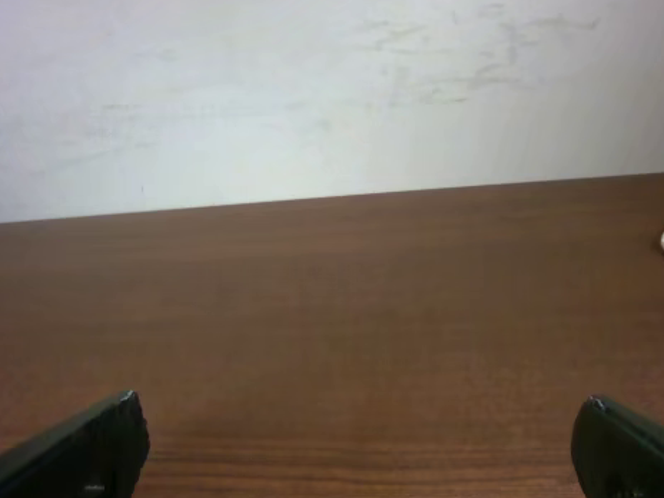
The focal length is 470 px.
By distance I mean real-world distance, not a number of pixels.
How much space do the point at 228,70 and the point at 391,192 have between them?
0.843ft

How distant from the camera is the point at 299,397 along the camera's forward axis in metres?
0.33

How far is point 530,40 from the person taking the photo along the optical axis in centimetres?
53.2

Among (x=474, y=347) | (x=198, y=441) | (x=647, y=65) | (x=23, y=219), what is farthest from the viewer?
(x=23, y=219)

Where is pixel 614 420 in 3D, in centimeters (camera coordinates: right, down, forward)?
(5.0, 3.0, 7.9)

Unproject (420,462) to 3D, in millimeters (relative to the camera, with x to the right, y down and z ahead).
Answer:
(52, 126, 271)

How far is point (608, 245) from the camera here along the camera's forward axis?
1.458ft

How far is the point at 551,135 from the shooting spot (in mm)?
580

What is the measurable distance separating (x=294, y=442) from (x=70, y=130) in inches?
21.37

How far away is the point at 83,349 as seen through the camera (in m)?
0.41

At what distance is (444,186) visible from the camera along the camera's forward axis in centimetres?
62.3

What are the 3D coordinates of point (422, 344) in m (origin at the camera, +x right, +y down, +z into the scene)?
(0.071, 0.074, 0.359)

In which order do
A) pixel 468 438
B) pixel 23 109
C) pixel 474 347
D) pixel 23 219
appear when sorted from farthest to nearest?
pixel 23 219
pixel 23 109
pixel 474 347
pixel 468 438

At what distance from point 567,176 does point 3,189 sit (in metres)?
0.79

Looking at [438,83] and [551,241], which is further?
[438,83]

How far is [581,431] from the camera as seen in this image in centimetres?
9.0

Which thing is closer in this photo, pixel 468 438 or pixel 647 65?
pixel 468 438

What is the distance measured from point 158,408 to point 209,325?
9.2 cm

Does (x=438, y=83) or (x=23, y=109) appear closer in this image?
(x=438, y=83)

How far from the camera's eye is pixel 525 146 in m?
0.59

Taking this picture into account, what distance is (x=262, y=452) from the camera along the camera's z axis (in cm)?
29.4

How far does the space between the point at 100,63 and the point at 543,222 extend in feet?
1.85

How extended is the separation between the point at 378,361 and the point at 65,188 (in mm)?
550
